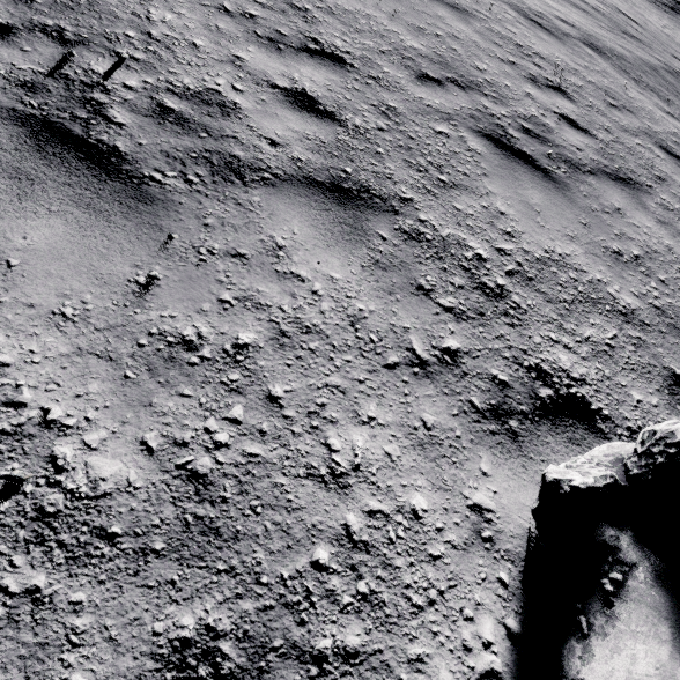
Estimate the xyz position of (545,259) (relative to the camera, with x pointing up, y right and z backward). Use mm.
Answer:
(707, 1814, -3290)

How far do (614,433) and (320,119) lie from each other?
3373 mm

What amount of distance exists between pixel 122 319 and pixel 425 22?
616 cm

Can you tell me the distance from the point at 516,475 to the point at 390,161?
272cm

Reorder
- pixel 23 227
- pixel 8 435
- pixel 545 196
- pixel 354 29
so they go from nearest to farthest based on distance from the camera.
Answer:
pixel 8 435 < pixel 23 227 < pixel 545 196 < pixel 354 29

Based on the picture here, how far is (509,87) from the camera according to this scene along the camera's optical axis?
5.14 metres

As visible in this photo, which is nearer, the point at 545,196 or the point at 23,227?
the point at 23,227

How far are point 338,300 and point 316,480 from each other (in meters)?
1.10

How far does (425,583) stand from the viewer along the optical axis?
1.65 m

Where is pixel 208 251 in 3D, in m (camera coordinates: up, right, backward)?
(0.53, -0.79, -2.23)

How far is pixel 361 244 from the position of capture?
2666 mm

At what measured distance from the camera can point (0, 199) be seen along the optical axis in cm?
199

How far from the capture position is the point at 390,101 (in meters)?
3.89

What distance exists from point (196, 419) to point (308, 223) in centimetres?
155

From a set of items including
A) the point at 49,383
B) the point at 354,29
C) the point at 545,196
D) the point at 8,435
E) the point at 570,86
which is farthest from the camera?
the point at 570,86

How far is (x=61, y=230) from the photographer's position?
200 centimetres

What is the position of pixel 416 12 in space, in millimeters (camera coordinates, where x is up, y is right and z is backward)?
(4815, 1129, -5526)

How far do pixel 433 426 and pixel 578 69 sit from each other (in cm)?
810

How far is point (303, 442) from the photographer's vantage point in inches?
71.7

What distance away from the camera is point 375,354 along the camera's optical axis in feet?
7.29

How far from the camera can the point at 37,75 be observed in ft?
8.30

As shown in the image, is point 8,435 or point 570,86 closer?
point 8,435
